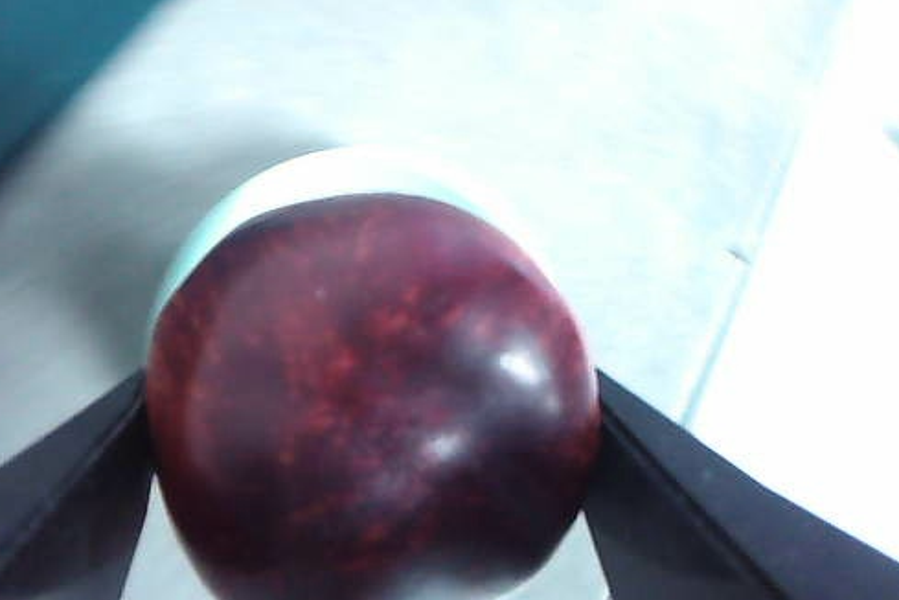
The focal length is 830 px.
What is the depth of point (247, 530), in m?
0.09
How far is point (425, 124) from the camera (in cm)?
33.5
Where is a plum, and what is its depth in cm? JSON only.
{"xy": [374, 409], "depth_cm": 9.2}
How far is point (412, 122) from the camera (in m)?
0.33
